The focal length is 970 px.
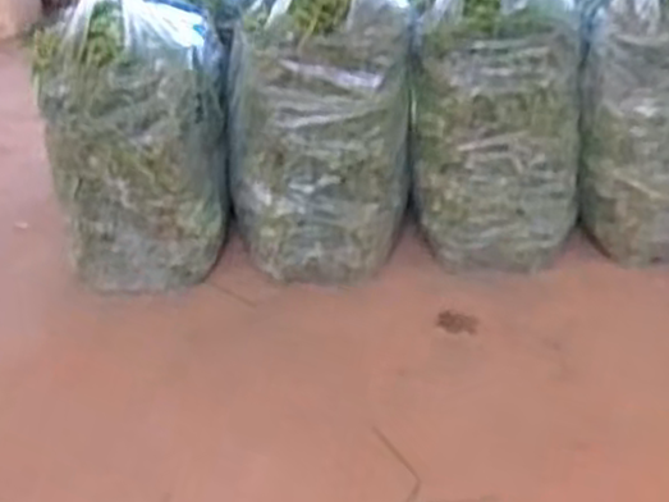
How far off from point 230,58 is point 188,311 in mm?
512

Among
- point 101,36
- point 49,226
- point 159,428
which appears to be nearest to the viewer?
point 159,428

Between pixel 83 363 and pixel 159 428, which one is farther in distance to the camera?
pixel 83 363

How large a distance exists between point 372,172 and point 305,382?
413 mm

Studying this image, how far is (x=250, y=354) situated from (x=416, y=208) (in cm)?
44.1

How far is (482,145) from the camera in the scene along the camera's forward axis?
1749mm

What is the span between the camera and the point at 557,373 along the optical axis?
159.1cm

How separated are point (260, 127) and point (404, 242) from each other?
0.391 metres

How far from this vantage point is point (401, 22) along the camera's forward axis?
166.7 centimetres

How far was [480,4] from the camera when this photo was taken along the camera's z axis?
5.427ft

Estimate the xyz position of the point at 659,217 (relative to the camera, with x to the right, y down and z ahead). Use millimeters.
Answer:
(560, -57, 1787)

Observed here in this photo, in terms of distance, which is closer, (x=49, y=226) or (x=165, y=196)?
(x=165, y=196)

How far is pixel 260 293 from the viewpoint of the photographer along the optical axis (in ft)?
6.162

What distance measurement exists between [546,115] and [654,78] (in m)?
0.178

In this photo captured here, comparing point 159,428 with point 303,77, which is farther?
point 303,77

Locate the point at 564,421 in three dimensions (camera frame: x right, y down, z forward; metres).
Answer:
(0.338, 0.254, 1.485)

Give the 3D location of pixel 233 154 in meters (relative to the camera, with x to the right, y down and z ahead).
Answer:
(-0.196, -0.186, 1.878)

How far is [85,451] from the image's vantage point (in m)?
1.468

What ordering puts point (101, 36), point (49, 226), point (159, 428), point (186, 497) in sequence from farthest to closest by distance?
point (49, 226)
point (101, 36)
point (159, 428)
point (186, 497)

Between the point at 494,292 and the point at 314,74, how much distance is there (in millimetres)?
510

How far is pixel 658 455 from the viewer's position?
4.659 ft

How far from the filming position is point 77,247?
1833 millimetres

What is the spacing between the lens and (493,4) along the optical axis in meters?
1.654
